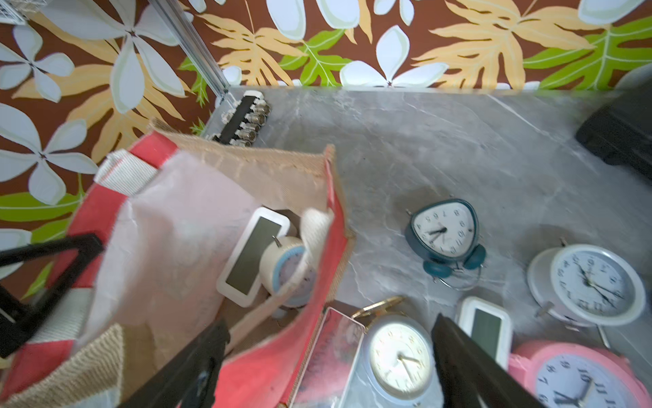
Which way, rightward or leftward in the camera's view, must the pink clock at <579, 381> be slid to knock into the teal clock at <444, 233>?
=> Leftward.
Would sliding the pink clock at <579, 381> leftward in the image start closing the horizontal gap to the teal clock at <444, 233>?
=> Yes.
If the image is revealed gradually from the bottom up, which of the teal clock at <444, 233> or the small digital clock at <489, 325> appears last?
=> The teal clock.
